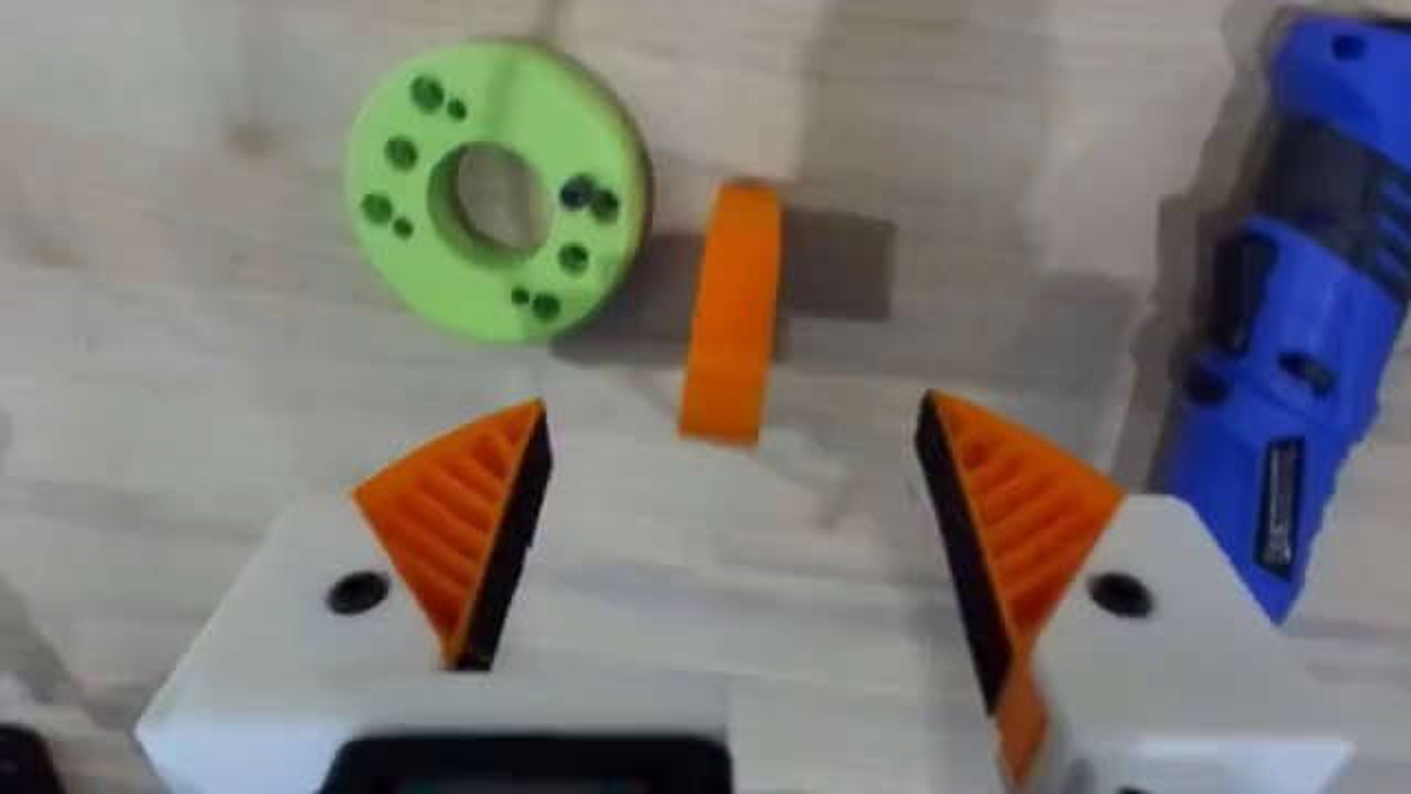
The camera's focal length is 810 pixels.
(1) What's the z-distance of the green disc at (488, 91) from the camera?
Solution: 8.9 inches, roughly.
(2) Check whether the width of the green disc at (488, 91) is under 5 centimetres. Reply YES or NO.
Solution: NO
